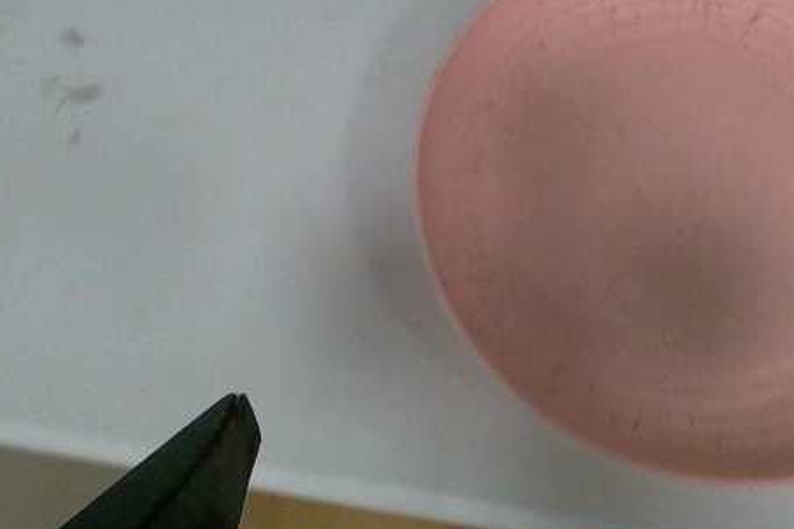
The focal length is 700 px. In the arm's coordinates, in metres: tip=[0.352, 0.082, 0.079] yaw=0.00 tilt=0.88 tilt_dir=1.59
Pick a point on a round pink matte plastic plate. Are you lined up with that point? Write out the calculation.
Round pink matte plastic plate: at (717, 183)
Where the gripper would land if lowered vertically: (487, 469)
Offset right in the image ~ 0.095 m
Offset up in the image ~ 0.114 m
Image right, in the arm's axes = (cos(yaw), sin(yaw)) = (cos(0.00), sin(0.00)) = (1.000, 0.000)
Image up, in the arm's axes = (-sin(yaw), cos(yaw)) = (0.000, 1.000)
Move = offset right * image right + offset up * image up = 0.095 * (1.000, 0.000) + 0.114 * (0.000, 1.000) = (0.095, 0.114) m
New position = tip + move = (0.352, 0.082) + (0.095, 0.114) = (0.447, 0.196) m
Distance to move = sqrt(0.095**2 + 0.114**2) = 0.148 m
Lined up (within 0.02 m)? 0.148 >= 0.02, so no
